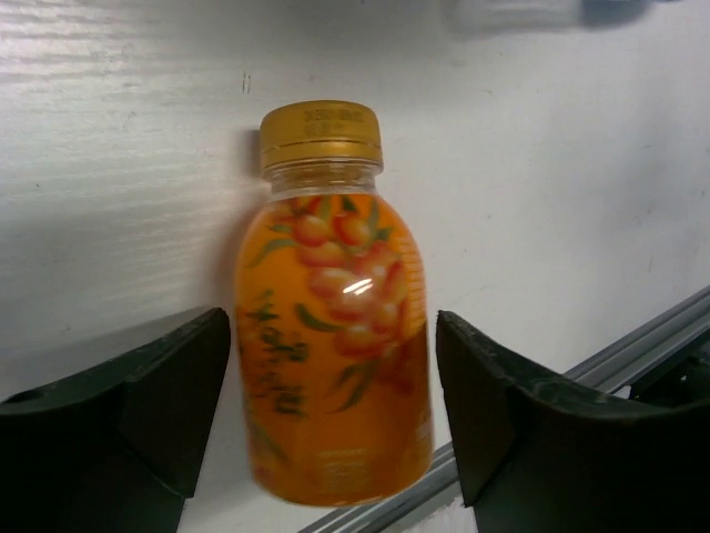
**Question:** Is the spot at pixel (577, 249) out past 20 centimeters from the camera? Yes or no?
**Answer:** yes

**Question:** Tell me the distance from the viewpoint to the spot at pixel (695, 391). (in centimetres) Round it.
**Answer:** 42 centimeters

**Question:** Next: depth of the spot at pixel (498, 225) minus depth of the spot at pixel (375, 340). (in centimetres) Round it.
**Answer:** 12 centimeters

**Question:** Is the spot at pixel (547, 207) nearer to the camera than the spot at pixel (33, 359), or the other way round?
**Answer:** the spot at pixel (33, 359)

